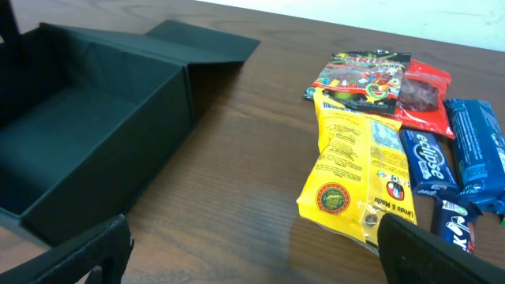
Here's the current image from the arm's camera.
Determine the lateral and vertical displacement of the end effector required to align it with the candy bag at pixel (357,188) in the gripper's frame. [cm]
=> Right by 9.0 cm, then down by 5.6 cm.
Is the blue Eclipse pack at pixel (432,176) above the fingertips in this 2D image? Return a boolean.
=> True.
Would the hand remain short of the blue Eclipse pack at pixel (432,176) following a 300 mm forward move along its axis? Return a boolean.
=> False
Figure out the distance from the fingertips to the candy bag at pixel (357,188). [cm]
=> About 15.3 cm.
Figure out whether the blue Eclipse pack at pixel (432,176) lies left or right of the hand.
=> Right.
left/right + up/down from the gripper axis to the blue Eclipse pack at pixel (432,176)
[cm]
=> Right by 18.0 cm, then down by 6.6 cm.
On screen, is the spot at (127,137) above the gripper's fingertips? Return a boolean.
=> True.
